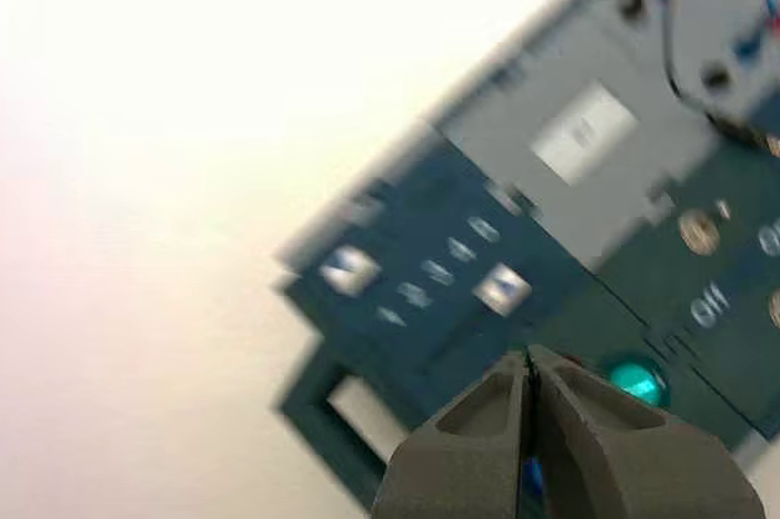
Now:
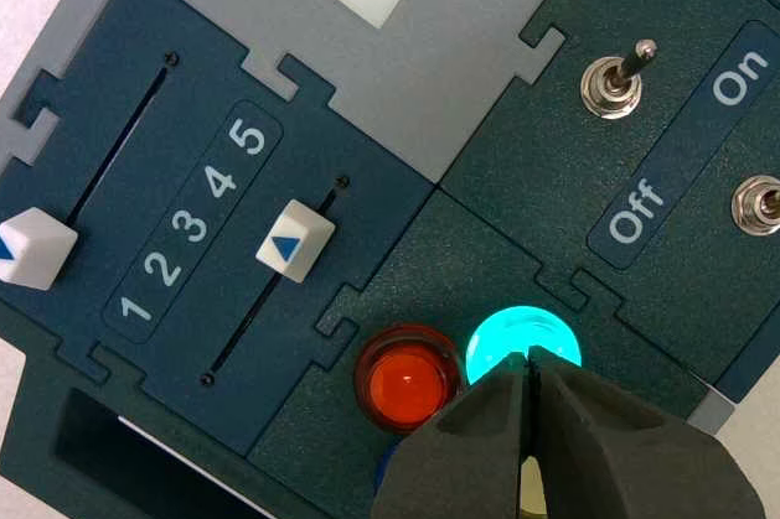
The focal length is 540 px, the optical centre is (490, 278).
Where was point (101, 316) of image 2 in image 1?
[370, 319]
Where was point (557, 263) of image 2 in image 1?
[658, 329]
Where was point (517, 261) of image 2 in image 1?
[633, 324]
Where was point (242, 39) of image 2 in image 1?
[490, 176]
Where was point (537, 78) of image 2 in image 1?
[654, 220]
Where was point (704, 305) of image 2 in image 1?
[751, 369]
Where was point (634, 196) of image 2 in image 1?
[709, 293]
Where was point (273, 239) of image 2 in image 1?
[498, 284]
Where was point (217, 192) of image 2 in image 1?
[459, 257]
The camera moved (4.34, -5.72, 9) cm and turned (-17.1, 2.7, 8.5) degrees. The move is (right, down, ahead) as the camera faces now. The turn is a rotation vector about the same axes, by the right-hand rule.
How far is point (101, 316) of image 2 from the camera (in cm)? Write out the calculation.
In image 1: (370, 319)
Lens distortion: small
Without the rotation = (370, 319) rotated by (17.1, -2.7, -8.5) degrees = (336, 176)
Disparity in x = 336 - 101 = 235 px
Pixels from centre = 336 - 490 = -154 px
Depth = (focal length * move right - pixels from centre * move ahead) / disparity = (540 * 4.34 - (-154) * 9) / 235 = (2343.6 - (-1386)) / 235 = 3729.6 / 235 = 15.9 cm
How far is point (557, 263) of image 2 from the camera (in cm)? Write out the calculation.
In image 1: (658, 329)
Lens distortion: small
Without the rotation = (658, 329) rotated by (17.1, -2.7, -8.5) degrees = (628, 143)
Disparity in y = 143 - 263 = -120 px
Pixels from centre = 143 - 278 = -135 px
Depth = (focal length * move down - pixels from centre * move ahead) / disparity = (540 * (-5.72) - (-135) * 9) / (-120) = (-3088.8 - (-1215)) / (-120) = -1873.8 / (-120) = 15.6 cm
